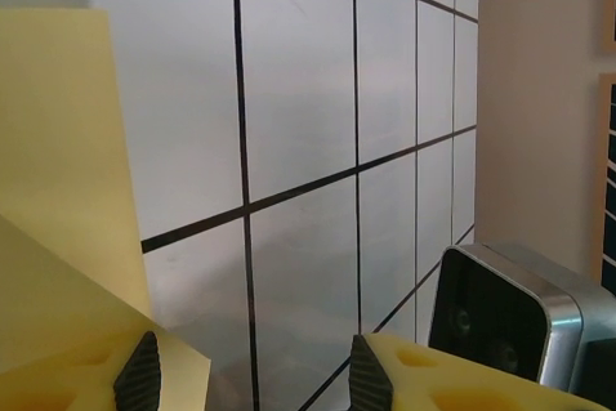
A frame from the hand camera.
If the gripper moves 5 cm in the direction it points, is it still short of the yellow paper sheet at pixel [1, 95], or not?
no
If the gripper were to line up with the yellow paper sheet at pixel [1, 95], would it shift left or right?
left
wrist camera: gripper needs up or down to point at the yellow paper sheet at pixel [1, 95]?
up
